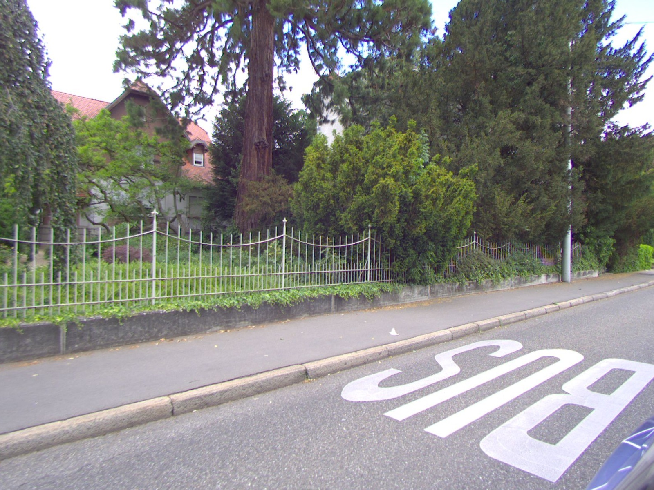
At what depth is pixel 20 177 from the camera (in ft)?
17.8

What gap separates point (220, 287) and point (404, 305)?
398 centimetres

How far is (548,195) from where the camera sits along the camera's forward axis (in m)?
13.5

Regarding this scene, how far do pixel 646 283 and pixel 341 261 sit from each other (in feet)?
47.9

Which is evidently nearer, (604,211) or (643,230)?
(604,211)

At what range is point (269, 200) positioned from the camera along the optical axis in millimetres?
14497

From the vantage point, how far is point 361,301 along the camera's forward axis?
8157mm

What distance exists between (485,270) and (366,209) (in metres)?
5.04

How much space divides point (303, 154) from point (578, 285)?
422 inches

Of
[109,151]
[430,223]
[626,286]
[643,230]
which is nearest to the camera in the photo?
[430,223]

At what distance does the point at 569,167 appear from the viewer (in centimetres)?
1548

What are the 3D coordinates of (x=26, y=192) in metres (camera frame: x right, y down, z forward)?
(-4.95, -0.84, 6.47)

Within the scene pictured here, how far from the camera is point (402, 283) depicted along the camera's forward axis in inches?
360

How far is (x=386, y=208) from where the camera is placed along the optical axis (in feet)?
27.7

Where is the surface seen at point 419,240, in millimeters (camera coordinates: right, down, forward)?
(2094, -102, 9272)

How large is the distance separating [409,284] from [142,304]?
578 centimetres

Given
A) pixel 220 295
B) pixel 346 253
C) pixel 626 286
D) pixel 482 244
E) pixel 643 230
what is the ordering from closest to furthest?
pixel 220 295 < pixel 346 253 < pixel 482 244 < pixel 626 286 < pixel 643 230

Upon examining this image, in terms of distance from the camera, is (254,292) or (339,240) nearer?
(254,292)

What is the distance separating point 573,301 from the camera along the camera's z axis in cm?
1073

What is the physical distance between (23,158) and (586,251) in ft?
66.0

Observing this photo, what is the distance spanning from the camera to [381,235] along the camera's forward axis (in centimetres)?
904

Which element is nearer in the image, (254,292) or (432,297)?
(254,292)

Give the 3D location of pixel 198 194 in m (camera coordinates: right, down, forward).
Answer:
(-9.59, -3.58, 29.70)
